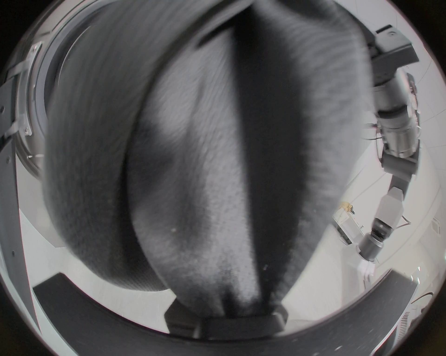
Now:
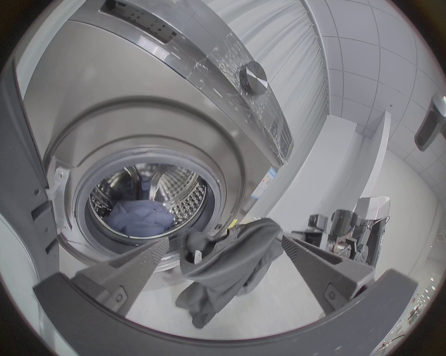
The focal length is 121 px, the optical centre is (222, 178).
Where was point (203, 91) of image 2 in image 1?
out of view
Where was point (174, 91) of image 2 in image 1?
out of view
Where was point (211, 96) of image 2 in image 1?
out of view
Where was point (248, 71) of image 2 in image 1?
out of view
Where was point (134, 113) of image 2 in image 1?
out of view
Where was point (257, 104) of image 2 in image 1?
out of view
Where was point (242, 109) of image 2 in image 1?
out of view
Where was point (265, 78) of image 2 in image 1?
out of view
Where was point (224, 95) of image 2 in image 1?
out of view
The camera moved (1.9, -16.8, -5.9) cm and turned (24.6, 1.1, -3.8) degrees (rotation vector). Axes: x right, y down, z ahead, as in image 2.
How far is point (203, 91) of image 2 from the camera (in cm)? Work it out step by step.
Match in image 1: out of view, so can't triangulate
Estimated depth ≈ 14.5 cm
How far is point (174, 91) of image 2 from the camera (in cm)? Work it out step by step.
Match in image 1: out of view, so can't triangulate
Estimated depth ≈ 12.7 cm
